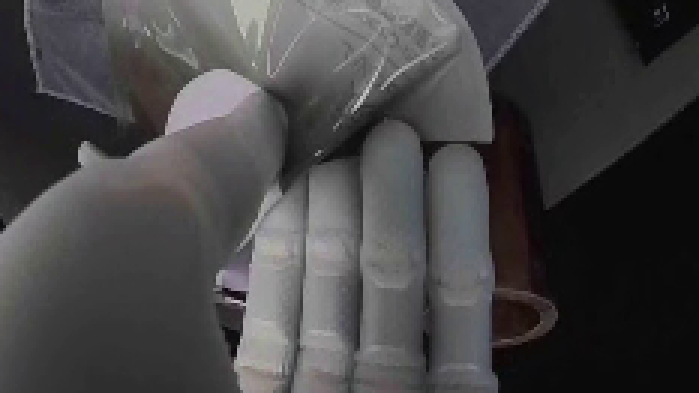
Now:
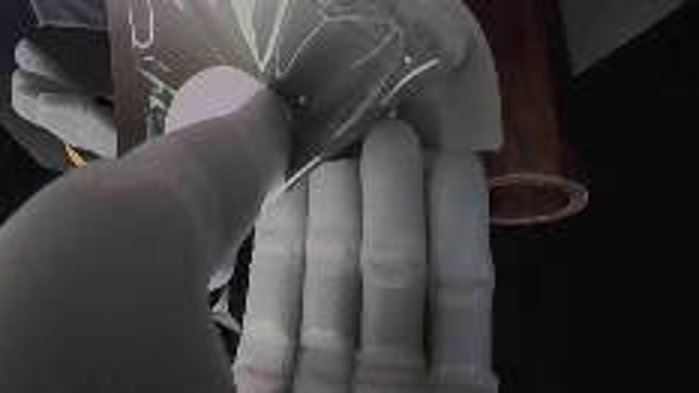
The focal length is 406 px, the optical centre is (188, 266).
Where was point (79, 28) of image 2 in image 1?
[74, 103]
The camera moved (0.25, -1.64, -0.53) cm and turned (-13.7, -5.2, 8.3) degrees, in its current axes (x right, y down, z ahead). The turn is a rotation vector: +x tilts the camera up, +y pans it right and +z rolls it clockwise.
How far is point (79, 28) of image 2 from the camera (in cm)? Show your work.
In image 1: (74, 103)
Lens distortion: too large to triangulate
Estimated depth ≈ 33.6 cm
